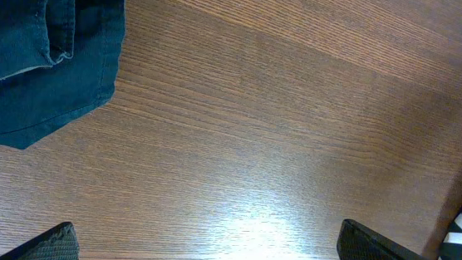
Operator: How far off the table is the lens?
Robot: 251 mm
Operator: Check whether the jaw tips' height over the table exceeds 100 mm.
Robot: yes
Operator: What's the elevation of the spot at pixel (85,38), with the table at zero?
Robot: 66 mm
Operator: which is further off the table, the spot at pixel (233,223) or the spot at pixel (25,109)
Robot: the spot at pixel (25,109)
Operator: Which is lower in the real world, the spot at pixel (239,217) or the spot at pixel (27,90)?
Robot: the spot at pixel (239,217)
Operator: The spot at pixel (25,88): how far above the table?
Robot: 73 mm
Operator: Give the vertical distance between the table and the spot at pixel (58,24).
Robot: 67 mm
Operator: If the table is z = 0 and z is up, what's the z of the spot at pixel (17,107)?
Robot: 71 mm
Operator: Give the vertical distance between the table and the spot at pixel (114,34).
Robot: 62 mm
